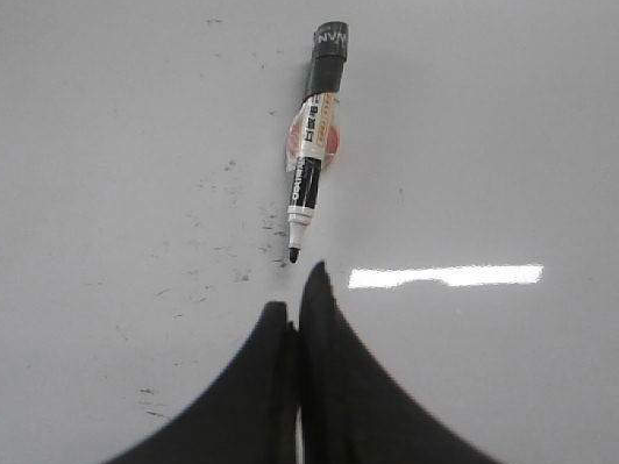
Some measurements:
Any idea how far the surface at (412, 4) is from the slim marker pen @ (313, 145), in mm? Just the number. 122
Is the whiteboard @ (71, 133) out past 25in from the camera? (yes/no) No
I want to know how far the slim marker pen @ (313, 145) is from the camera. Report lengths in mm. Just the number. 318
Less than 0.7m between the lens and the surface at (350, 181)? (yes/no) Yes
